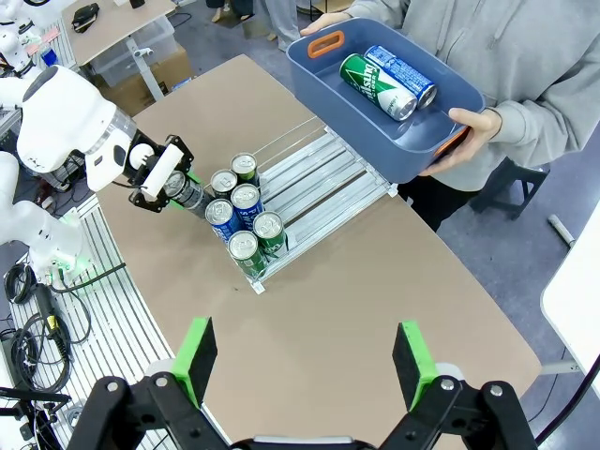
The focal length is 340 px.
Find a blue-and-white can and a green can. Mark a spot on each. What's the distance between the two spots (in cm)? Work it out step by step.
Blue-and-white can: pixel (221, 216), depth ≈ 58.3 cm
Green can: pixel (359, 72), depth ≈ 50.8 cm
Difference across the image ≈ 33.3 cm
Depth difference = 58.3 - 50.8 = 7.5 cm
Straight-line distance = √(difference across the image² + depth difference²) = √(33.3² + 7.5²) = 34.1 cm
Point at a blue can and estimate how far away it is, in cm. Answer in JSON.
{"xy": [413, 80], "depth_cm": 48.1}
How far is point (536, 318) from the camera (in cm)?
145.2
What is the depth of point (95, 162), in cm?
42.1
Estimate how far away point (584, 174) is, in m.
1.741
